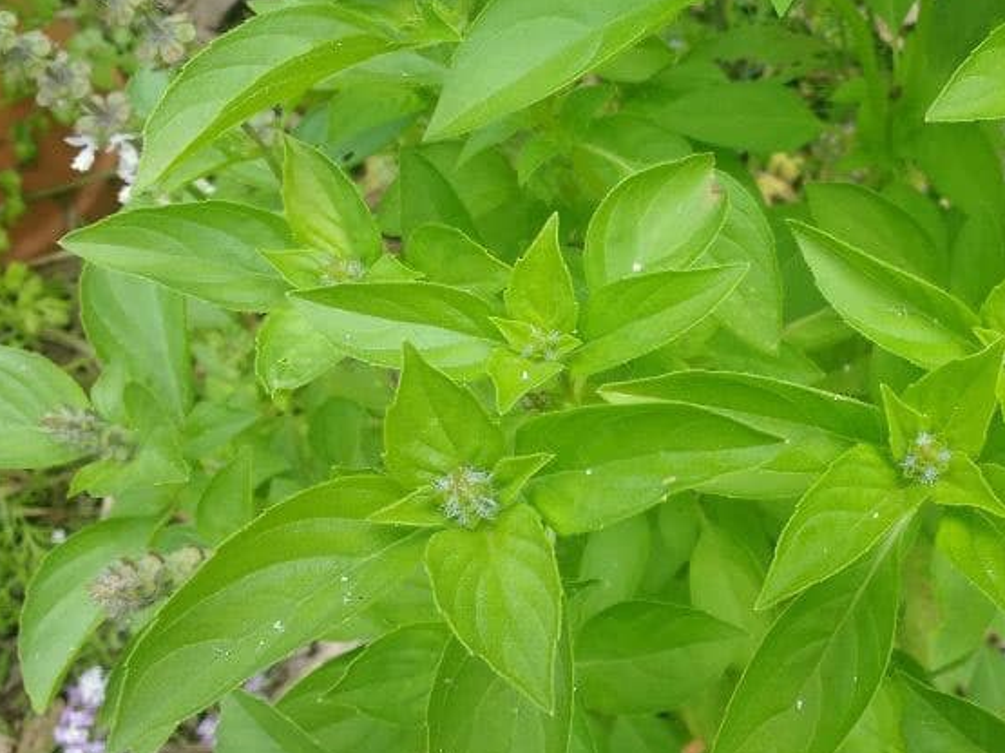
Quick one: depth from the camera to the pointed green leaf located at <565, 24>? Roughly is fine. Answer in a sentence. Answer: Relative to the camera, the pointed green leaf located at <565, 24> sits at a depth of 16 in.
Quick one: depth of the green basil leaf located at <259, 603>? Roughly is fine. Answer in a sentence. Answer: Relative to the camera, the green basil leaf located at <259, 603> sits at a depth of 13 in.
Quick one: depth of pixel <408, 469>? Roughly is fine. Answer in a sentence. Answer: Relative to the camera, pixel <408, 469> sits at a depth of 14 in.
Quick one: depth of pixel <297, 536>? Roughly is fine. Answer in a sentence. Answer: Relative to the camera, pixel <297, 536> sits at a depth of 14 in.
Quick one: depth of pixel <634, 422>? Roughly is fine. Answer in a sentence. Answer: Relative to the camera, pixel <634, 422> sits at a depth of 14 in.
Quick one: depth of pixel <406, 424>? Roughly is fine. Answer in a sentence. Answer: Relative to the camera, pixel <406, 424> sits at a depth of 14 in.
